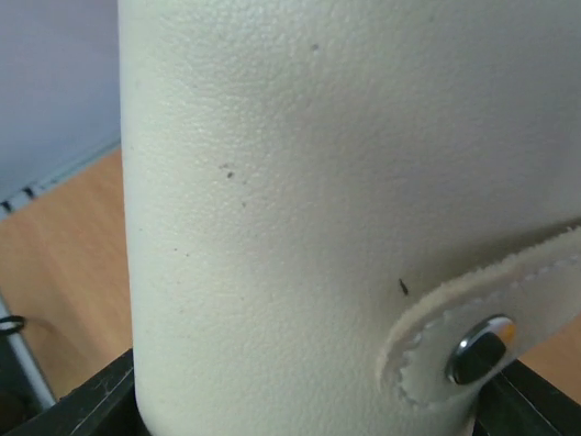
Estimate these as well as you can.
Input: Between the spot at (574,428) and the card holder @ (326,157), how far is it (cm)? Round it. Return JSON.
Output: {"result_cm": 5}
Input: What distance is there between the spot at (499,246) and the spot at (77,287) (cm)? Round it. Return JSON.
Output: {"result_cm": 49}
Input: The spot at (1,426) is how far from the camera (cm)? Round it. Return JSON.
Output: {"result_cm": 34}
